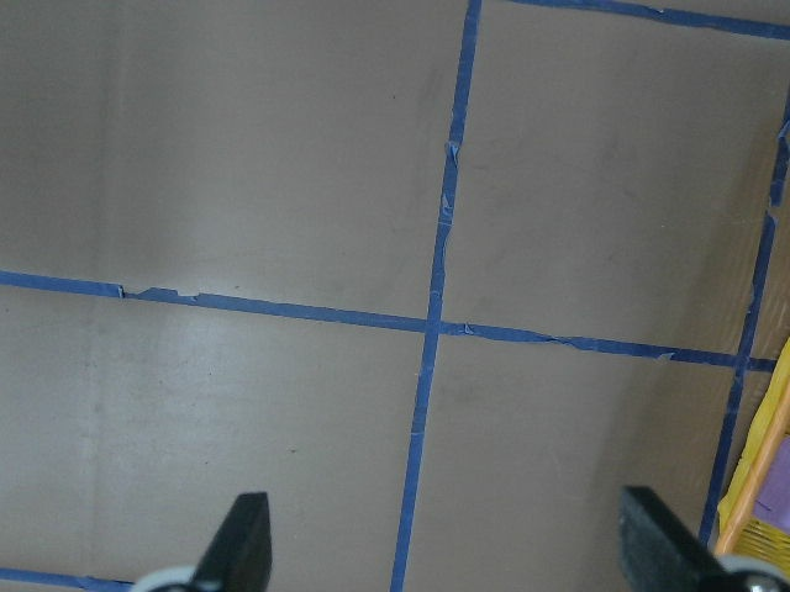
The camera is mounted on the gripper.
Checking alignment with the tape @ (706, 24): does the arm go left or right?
right
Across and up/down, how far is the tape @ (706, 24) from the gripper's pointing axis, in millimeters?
202 millimeters right, then 225 millimeters up
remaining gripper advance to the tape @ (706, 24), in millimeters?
approx. 256 millimeters
